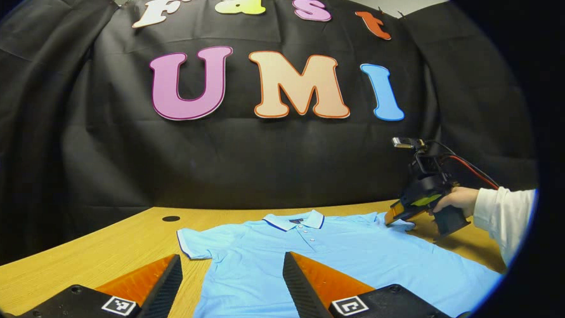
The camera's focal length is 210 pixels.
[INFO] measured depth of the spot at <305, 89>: 646 mm
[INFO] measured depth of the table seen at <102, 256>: 198 mm
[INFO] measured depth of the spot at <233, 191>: 621 mm
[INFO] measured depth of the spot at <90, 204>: 463 mm
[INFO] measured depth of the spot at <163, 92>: 561 mm
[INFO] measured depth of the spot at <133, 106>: 537 mm
